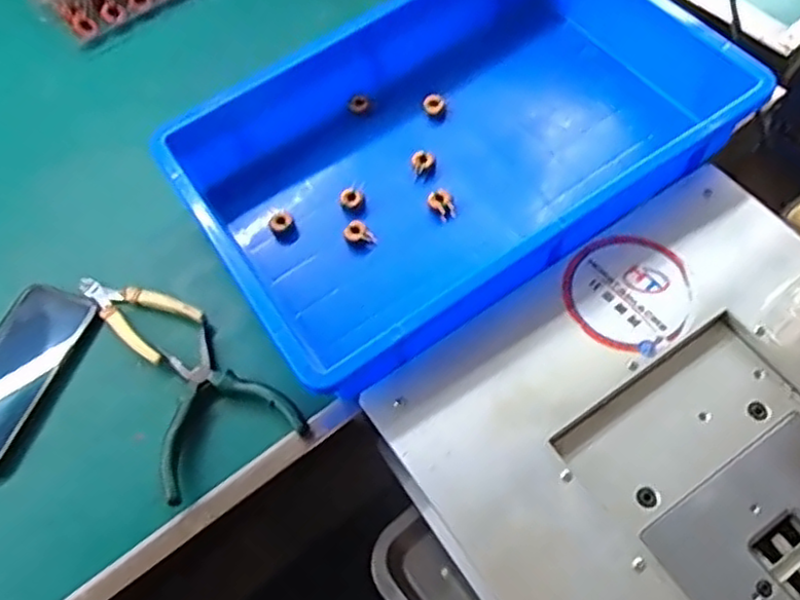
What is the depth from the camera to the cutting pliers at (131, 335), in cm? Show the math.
Opposite edges: (80, 279), (203, 321)
True size across the line of sight ~ 11.1 cm
Size in the image = sqrt((203 - 80)**2 + (321 - 279)**2) = 130 px
Focal length ~ 700 px
Depth = focal length * true size / size in the image = 700 * 11.1 / 130 = 59.8 cm
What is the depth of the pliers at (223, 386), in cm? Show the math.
Opposite edges: (164, 497), (307, 421)
True size across the line of sight ~ 12.6 cm
Size in the image = sqrt((307 - 164)**2 + (497 - 421)**2) = 162 px
Depth = focal length * true size / size in the image = 700 * 12.6 / 162 = 54.4 cm
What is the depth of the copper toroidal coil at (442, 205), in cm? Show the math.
Opposite edges: (434, 190), (449, 219)
True size across the line of sight ~ 2.9 cm
Size in the image = sqrt((449 - 434)**2 + (219 - 190)**2) = 33 px
Depth = focal length * true size / size in the image = 700 * 2.9 / 33 = 61.5 cm
